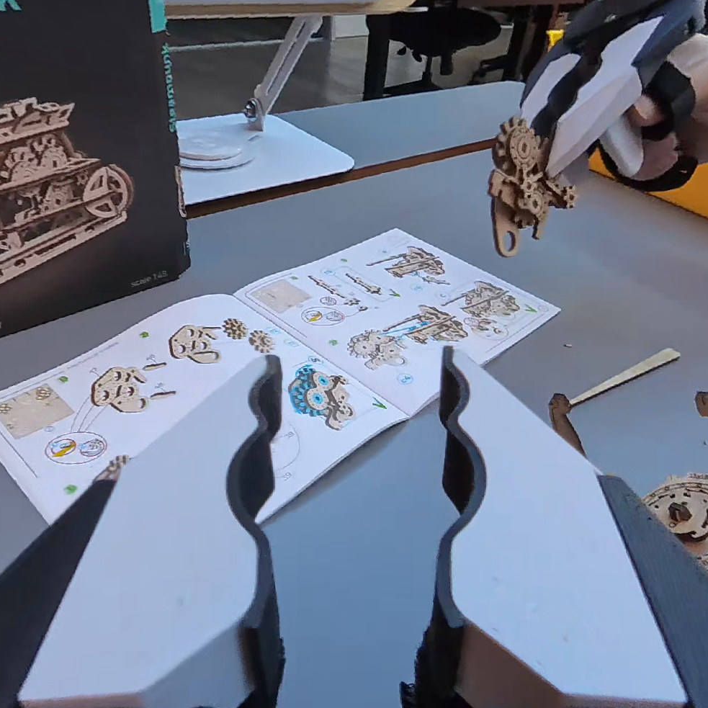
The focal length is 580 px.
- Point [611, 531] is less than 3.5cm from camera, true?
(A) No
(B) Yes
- (A)
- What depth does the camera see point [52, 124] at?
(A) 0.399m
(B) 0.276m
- (B)
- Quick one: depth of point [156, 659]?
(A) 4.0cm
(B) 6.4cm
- (B)
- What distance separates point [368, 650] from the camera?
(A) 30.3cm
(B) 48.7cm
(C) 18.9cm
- (C)
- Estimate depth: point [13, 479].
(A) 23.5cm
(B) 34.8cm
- (A)
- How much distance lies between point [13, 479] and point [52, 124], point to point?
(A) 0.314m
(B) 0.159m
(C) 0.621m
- (B)
